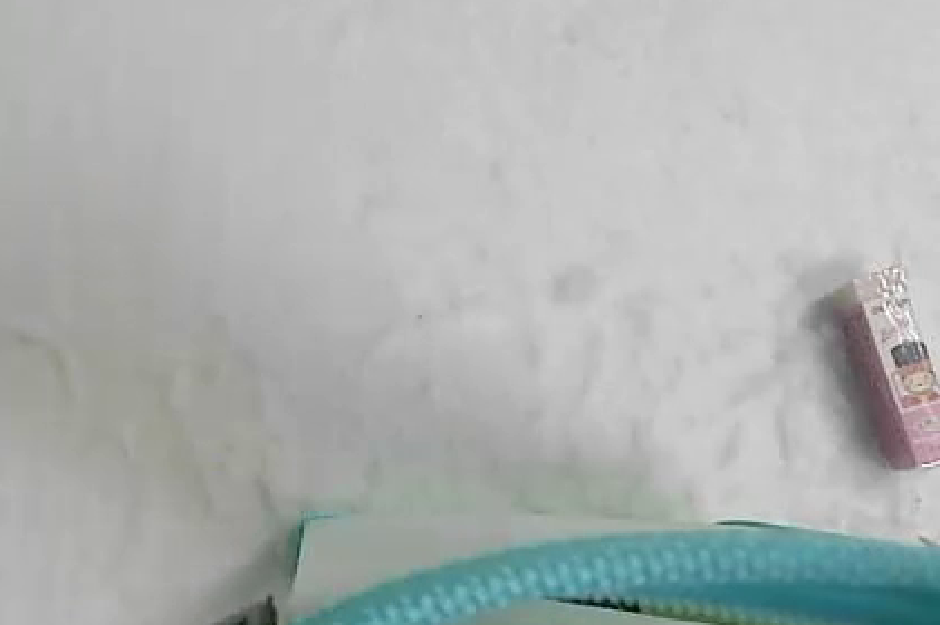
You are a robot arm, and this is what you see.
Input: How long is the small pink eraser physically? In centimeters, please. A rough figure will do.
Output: About 6 cm
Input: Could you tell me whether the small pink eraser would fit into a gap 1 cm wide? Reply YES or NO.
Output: NO
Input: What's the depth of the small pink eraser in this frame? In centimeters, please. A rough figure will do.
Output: About 30 cm
